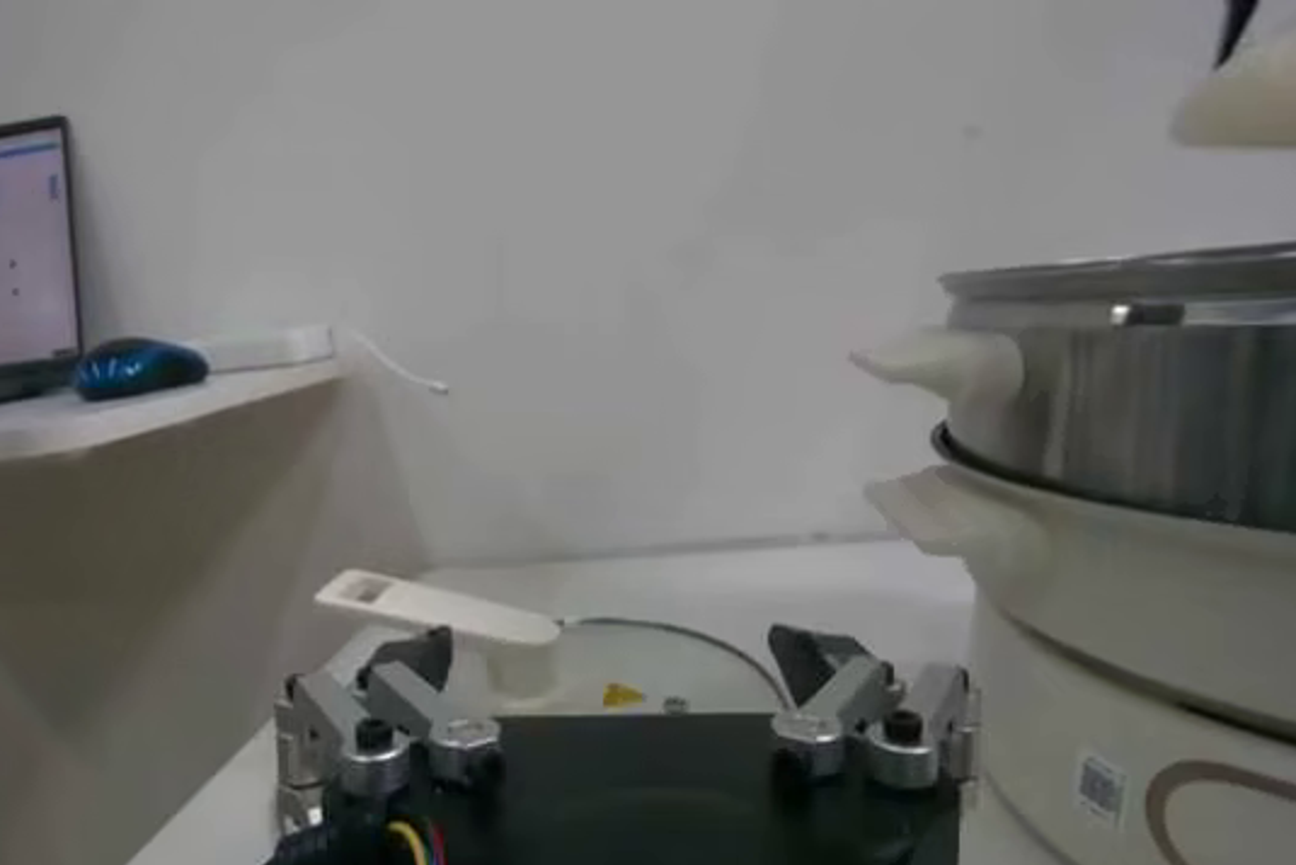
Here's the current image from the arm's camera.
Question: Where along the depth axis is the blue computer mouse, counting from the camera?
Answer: Estimated at 54.9 centimeters.

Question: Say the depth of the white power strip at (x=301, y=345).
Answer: Close to 70.7 centimeters.

